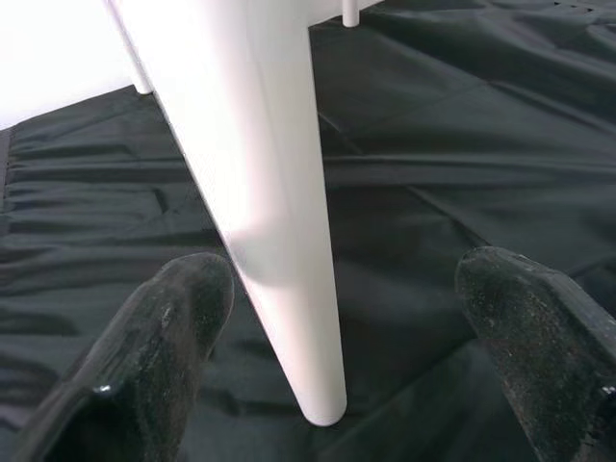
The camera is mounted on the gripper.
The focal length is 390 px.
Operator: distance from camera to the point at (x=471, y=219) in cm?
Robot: 27cm
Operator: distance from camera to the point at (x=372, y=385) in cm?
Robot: 20cm
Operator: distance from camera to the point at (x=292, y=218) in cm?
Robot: 10cm
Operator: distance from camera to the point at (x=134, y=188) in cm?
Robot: 36cm
